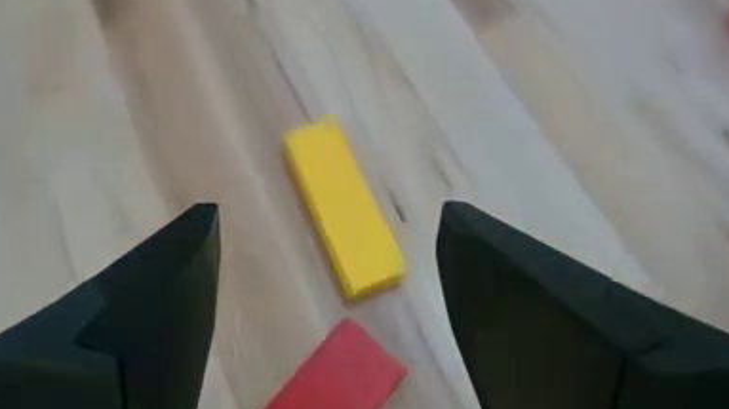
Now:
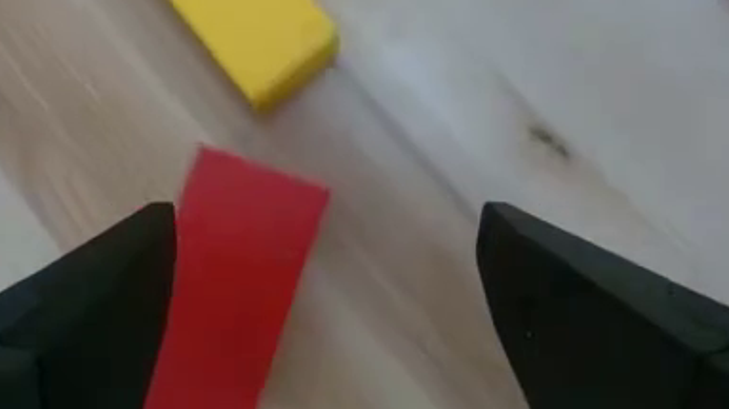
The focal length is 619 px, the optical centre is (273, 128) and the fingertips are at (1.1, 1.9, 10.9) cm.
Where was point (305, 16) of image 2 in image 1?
[393, 257]
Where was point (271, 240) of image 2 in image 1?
[355, 382]
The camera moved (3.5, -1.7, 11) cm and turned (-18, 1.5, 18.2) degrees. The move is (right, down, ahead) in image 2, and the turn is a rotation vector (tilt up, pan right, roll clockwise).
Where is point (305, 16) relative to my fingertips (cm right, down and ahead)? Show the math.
Match in image 1: (393, 257)
Lens distortion: small
Corrected for the turn = (393, 257) rotated by (18, -1.5, -18.2) degrees = (379, 23)
Shift in x = 379 - 305 = 74 px
Pixels from centre = 379 - 273 = 106 px
Depth = (focal length * move right - pixels from centre * move ahead) / shift = (619 * 3.5 - 106 * 11) / 74 = (2166.5 - 1166) / 74 = 1000.5 / 74 = 13.5 cm
Right of the camera = (x - centre x) * depth / focal length = (305 - 273) * 13.5 / 619 = 0.7 cm
Down from the camera = (y - centre y) * depth / focal length = (16 - 128) * 13.5 / 619 = -2.4 cm
Offset = (right, down, depth) - fingertips = (0.7, -2.4, 13.5) - (1.1, 1.9, 10.9) = (-0.4, -4.3, 2.6) cm
Is that point where the fingertips would close? no
